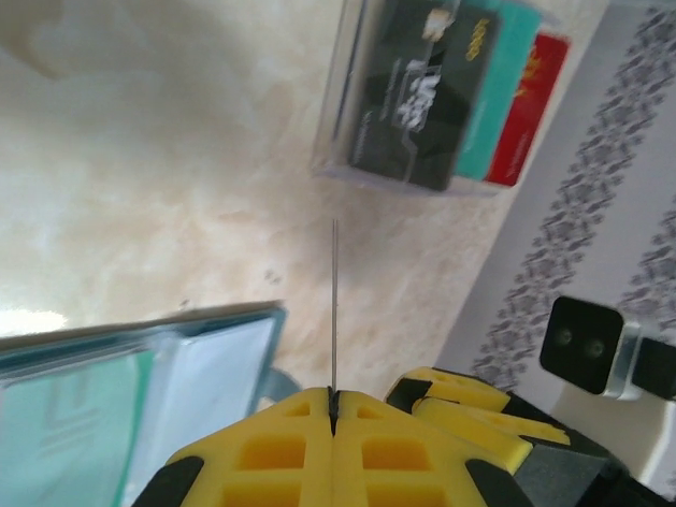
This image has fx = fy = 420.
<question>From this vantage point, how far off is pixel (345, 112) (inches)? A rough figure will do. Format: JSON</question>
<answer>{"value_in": 9}</answer>
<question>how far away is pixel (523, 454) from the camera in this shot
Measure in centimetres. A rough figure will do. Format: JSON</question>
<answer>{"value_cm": 14}</answer>
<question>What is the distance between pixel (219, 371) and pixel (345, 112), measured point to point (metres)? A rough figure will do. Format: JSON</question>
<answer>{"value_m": 0.15}</answer>
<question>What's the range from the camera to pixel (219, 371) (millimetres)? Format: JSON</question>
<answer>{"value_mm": 211}</answer>
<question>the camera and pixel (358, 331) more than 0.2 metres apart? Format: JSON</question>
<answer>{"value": true}</answer>
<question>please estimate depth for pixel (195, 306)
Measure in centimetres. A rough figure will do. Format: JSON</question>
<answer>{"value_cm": 19}</answer>
